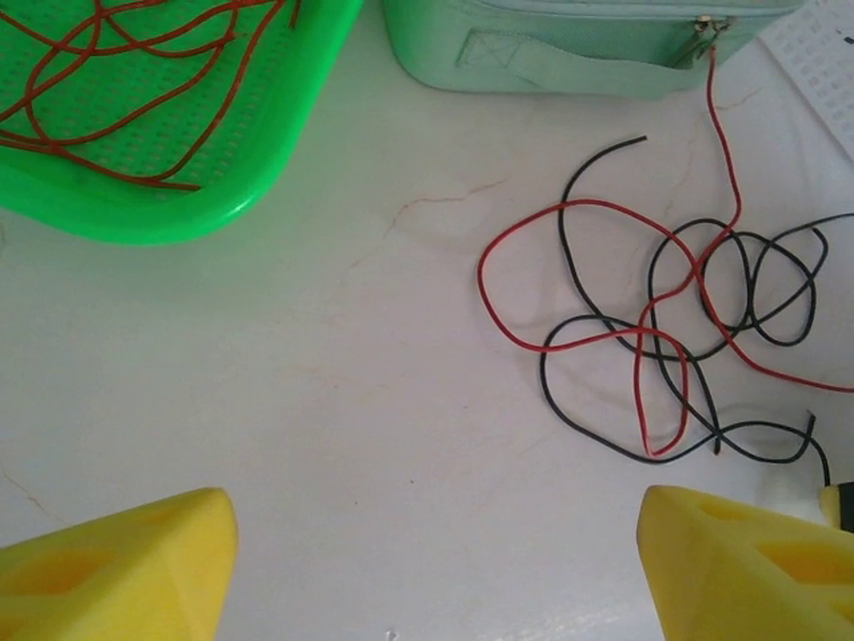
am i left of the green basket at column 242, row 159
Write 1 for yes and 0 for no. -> 0
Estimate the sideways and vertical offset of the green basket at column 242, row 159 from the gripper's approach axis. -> left by 0.080 metres, up by 0.038 metres
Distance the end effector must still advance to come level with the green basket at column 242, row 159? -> 0.155 metres
